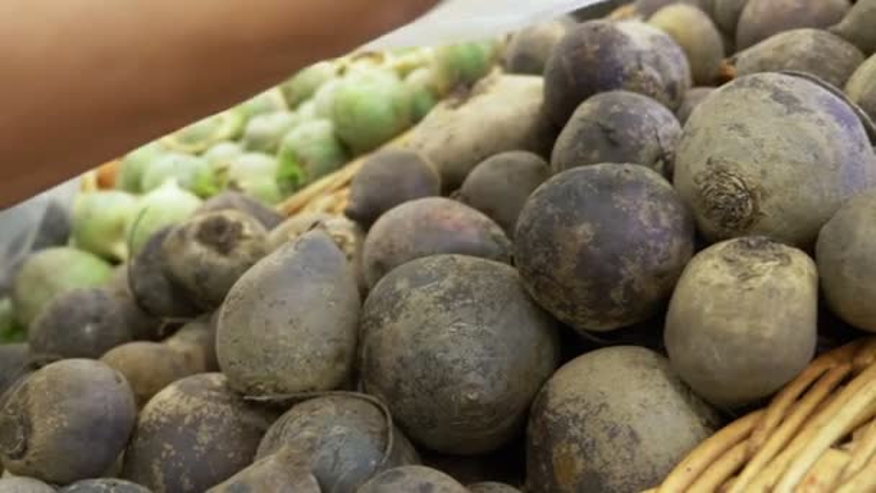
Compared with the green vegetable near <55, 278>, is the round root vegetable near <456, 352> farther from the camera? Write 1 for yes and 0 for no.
0

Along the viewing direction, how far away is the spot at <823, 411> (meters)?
Around 0.63 meters

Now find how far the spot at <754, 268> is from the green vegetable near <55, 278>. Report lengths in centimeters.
Around 60 centimeters

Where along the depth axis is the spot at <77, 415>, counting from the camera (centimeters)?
Around 70 centimeters

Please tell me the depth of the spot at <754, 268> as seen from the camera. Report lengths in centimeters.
Around 64 centimeters

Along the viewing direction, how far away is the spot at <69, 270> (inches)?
Around 43 inches

